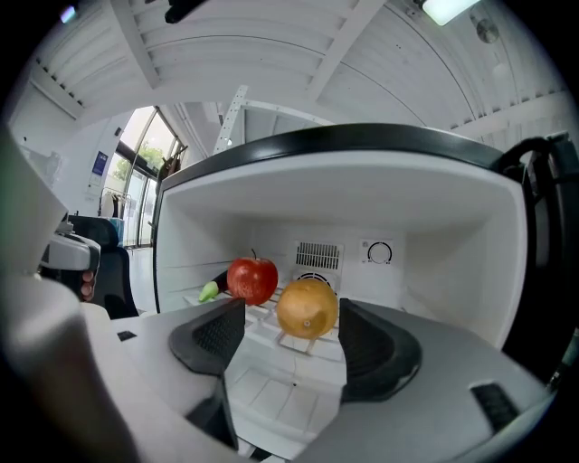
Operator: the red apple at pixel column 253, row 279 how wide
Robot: 7.5 centimetres
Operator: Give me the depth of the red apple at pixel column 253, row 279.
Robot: 17.6 centimetres
